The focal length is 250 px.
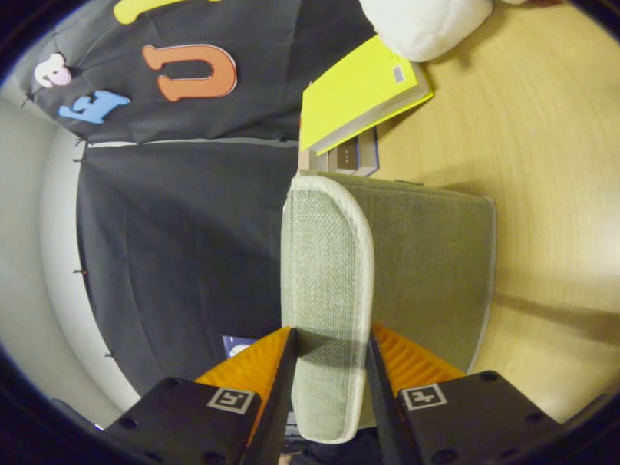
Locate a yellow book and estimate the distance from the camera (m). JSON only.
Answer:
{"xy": [358, 93], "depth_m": 0.305}

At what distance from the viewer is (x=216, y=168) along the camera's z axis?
938 millimetres

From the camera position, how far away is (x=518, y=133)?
0.438 feet

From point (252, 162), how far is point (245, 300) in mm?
651

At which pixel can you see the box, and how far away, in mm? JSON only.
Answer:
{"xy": [439, 273], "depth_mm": 149}

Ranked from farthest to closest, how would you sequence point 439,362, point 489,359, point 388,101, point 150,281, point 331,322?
point 150,281 > point 388,101 > point 489,359 > point 331,322 > point 439,362

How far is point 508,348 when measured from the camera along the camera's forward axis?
13.1 cm

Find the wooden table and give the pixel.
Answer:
(570,173)

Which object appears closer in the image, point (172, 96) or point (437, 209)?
point (437, 209)

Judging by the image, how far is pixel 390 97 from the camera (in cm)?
25.7

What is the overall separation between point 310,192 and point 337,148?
0.33 m

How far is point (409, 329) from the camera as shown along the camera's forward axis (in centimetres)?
14.1

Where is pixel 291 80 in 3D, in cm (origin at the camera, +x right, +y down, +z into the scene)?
(-6.5, -49.6, 58.2)

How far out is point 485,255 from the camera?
0.558 ft

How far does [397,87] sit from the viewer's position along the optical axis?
244mm

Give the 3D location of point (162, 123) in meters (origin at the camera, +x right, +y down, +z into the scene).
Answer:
(-0.621, -0.503, 0.784)

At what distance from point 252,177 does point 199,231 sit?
0.33 meters

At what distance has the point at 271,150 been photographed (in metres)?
0.95

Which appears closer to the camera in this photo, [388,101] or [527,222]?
[527,222]

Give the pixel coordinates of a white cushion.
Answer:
(420, 4)

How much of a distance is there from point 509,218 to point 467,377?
164 mm
